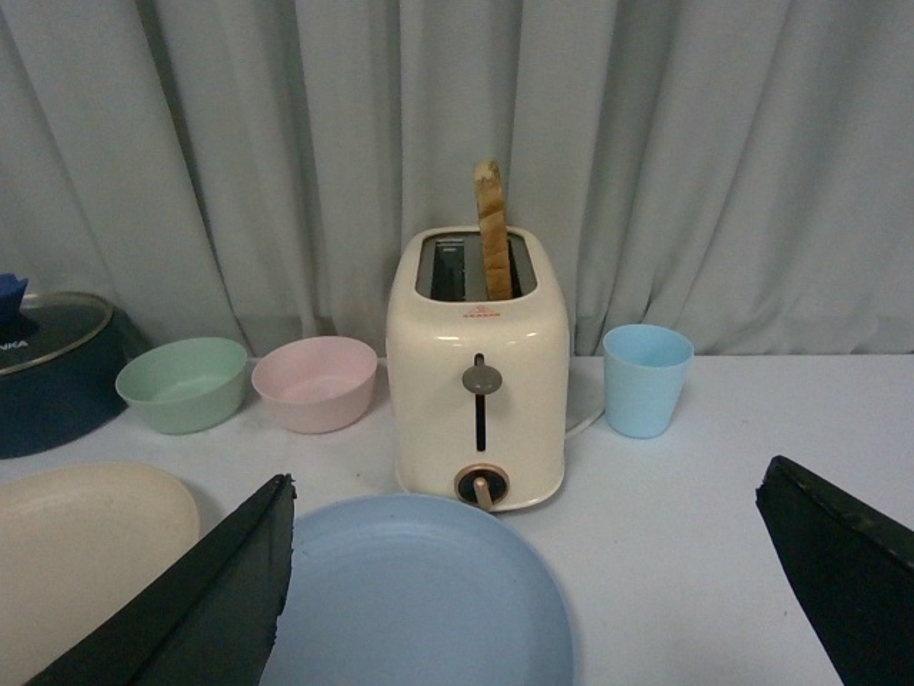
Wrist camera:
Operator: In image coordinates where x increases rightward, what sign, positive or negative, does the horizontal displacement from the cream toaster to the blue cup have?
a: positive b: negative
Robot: a: positive
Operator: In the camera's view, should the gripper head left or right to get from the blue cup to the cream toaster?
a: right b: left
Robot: b: left
